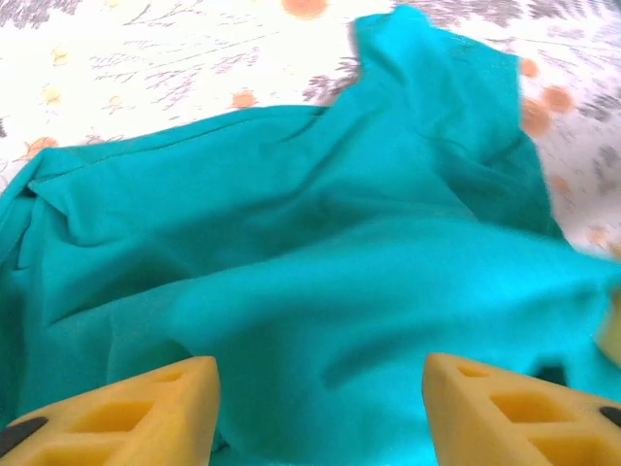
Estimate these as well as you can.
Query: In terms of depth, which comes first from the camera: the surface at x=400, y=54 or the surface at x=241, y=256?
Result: surface at x=241, y=256
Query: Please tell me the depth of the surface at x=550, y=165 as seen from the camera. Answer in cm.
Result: 30.9
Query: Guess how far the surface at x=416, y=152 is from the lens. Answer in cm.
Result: 27.6
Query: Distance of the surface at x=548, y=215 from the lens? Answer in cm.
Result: 27.4
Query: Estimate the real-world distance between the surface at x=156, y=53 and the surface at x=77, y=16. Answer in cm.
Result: 6.8
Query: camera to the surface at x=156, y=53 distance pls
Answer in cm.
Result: 28.6
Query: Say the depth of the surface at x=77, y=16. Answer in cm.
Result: 28.6
